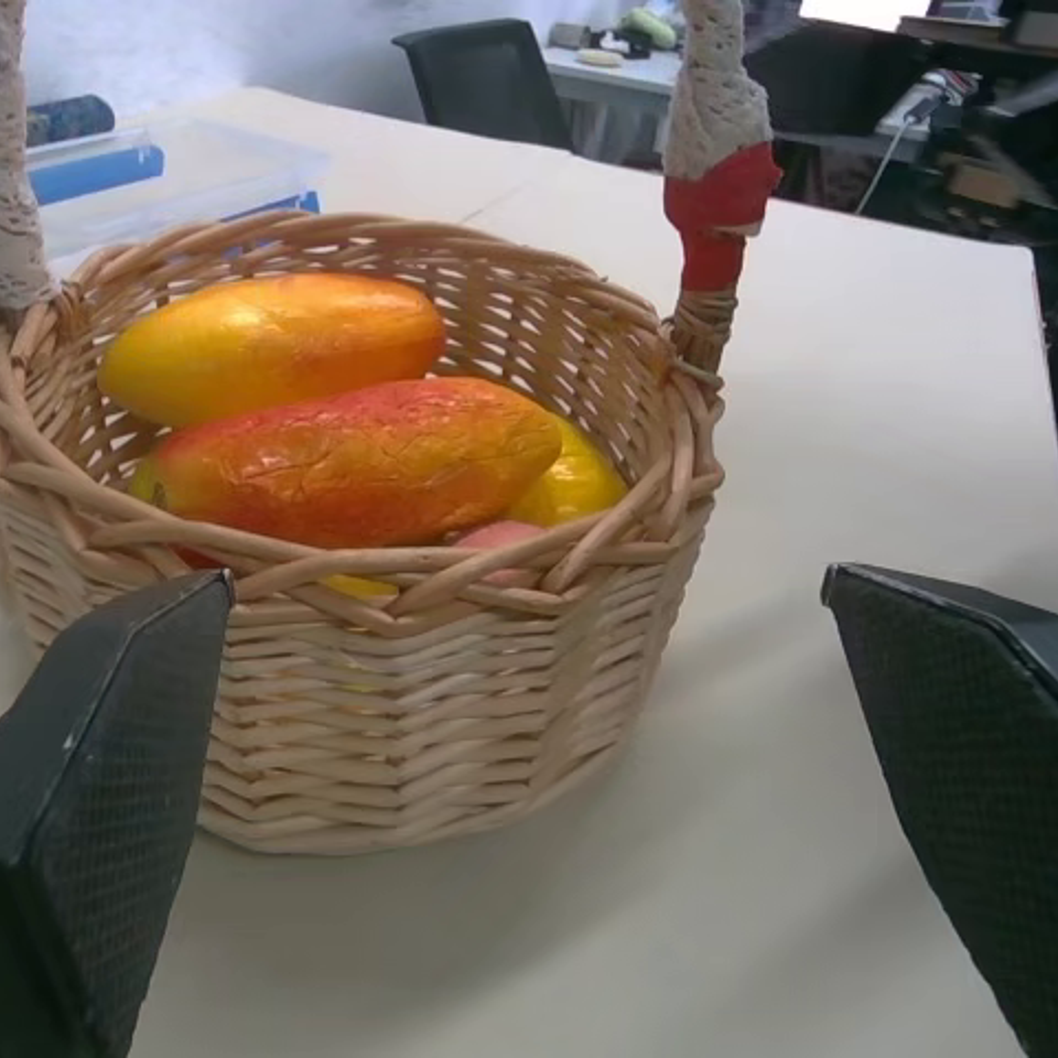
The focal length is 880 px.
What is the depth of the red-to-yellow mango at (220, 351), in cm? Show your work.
Real size ~ 11.1 cm
Opposite edges: (97, 377), (435, 307)
Size in the image = sqrt((435 - 97)**2 + (377 - 307)**2) = 345 px
Depth = focal length * real size / size in the image = 880 * 11.1 / 345 = 28.3 cm
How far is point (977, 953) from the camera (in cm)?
7.3
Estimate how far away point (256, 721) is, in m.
0.181
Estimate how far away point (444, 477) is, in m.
0.220
